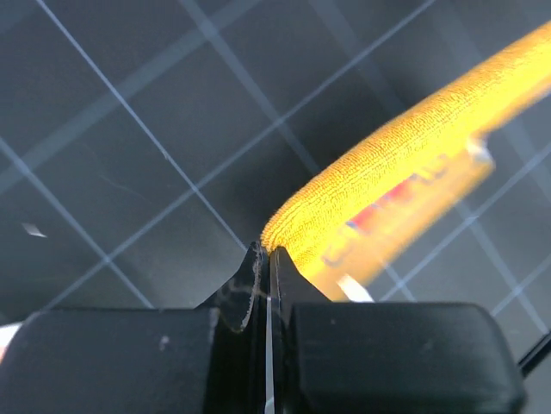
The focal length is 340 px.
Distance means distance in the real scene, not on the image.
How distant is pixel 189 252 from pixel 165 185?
69 mm

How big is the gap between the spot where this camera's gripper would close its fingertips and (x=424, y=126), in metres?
0.091

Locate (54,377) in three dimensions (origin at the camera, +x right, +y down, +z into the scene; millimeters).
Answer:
(-20, 15, 30)

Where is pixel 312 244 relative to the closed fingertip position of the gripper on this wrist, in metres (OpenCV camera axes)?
(0.020, -0.001, 0.011)

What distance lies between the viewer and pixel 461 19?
37.1 cm

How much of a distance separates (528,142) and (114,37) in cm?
46.2

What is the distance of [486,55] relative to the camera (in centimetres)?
37.9

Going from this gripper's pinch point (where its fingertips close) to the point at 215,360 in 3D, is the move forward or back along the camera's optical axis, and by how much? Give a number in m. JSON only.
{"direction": "back", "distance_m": 0.113}

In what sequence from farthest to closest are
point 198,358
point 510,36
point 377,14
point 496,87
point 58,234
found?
point 510,36 → point 377,14 → point 58,234 → point 496,87 → point 198,358

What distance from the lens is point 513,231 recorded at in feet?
1.299

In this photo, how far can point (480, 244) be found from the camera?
38.9 centimetres

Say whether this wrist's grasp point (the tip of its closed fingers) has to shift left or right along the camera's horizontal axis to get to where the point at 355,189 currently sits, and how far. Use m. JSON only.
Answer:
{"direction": "right", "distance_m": 0.039}

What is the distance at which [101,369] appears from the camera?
0.030 m

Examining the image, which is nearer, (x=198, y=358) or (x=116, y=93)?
(x=198, y=358)

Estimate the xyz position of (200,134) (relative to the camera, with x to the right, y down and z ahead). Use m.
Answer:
(-0.074, -0.072, 0.329)

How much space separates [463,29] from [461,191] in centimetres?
18.0

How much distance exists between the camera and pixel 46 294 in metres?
0.311

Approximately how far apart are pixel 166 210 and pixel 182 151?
0.059 metres

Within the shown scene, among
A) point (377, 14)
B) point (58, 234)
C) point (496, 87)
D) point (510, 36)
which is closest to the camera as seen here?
point (496, 87)

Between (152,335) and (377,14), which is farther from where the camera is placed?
(377,14)

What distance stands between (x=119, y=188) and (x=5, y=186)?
0.320ft

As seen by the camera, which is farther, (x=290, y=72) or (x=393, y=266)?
(x=393, y=266)

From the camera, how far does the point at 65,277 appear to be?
313mm

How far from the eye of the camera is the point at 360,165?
150 millimetres

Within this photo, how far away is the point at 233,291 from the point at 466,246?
0.375 meters

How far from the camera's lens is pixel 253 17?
332 mm

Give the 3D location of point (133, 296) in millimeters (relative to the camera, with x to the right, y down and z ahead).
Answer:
(-138, 84, 325)
